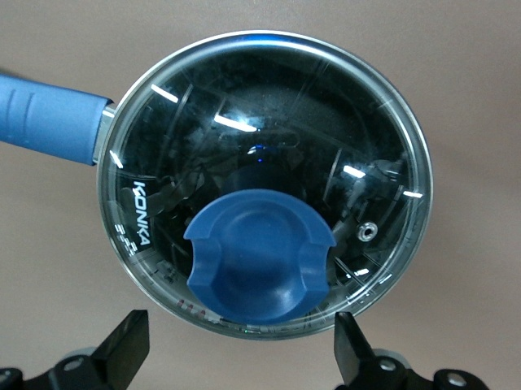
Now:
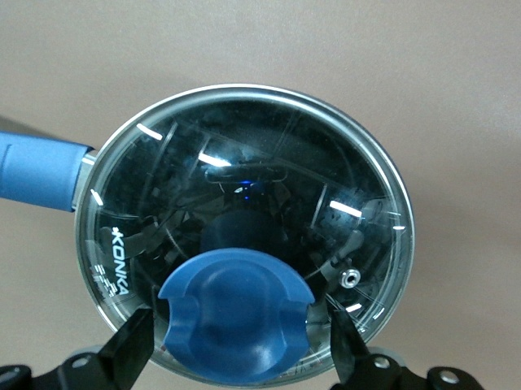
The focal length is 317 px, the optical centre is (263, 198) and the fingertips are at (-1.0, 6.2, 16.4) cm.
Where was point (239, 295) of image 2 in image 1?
[260, 240]
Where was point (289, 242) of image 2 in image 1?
[306, 198]
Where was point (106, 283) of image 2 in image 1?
[126, 242]
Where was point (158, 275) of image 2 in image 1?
[176, 233]
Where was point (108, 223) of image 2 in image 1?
[128, 183]
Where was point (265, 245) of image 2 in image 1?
[287, 191]
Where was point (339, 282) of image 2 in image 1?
[354, 238]
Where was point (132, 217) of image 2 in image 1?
[150, 178]
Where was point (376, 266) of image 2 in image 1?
[391, 224]
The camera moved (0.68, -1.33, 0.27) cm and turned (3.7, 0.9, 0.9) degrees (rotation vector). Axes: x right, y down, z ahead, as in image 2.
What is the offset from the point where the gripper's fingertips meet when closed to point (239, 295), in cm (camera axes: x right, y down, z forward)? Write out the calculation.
In image 1: (260, 240)
Lens distortion: small
With the camera's turn undone = (260, 240) rotated by (-3.7, -0.9, -0.9) degrees = (256, 261)
Shift in y = 261 - 295 = -34 px
Pixels from centre = 261 - 198 = 63 px
Depth = (focal length * move down - pixels from centre * move ahead) / shift = (317 * (-1.33) - 63 * 0.27) / (-34) = (-421.61 - 17.01) / (-34) = -438.62 / (-34) = 12.9 cm
Right of the camera = (x - centre x) * depth / focal length = (239 - 263) * 12.9 / 317 = -1.0 cm
Down from the camera = (y - centre y) * depth / focal length = (295 - 198) * 12.9 / 317 = 3.9 cm
From the fingertips = (right, down, depth) - fingertips = (-1.0, 3.9, 12.9) - (-1.0, 6.2, 16.4) = (0.0, -2.3, -3.5) cm
Would closing now pinch that exact spot? no
